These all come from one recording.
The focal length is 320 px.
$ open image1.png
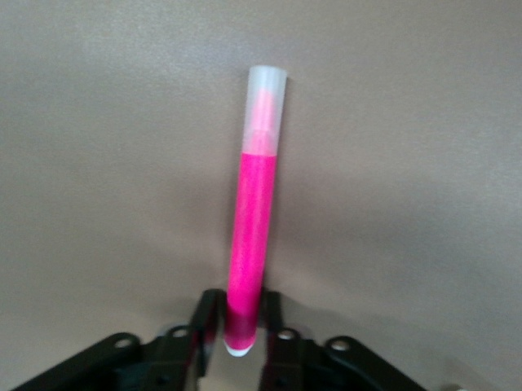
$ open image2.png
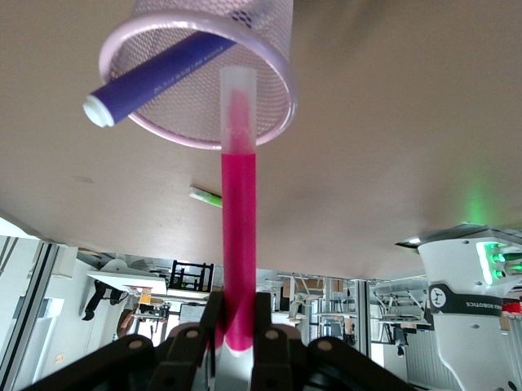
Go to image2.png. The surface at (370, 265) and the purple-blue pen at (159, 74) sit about 98.0 cm from each other.
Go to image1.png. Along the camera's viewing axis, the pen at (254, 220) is 13.5 cm out.
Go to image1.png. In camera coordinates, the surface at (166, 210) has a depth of 15.0 cm.
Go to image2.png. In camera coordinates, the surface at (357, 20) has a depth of 20.9 cm.
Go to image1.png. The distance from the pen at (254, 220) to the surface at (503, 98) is 11.6 cm.
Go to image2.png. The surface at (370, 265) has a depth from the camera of 99.5 cm.
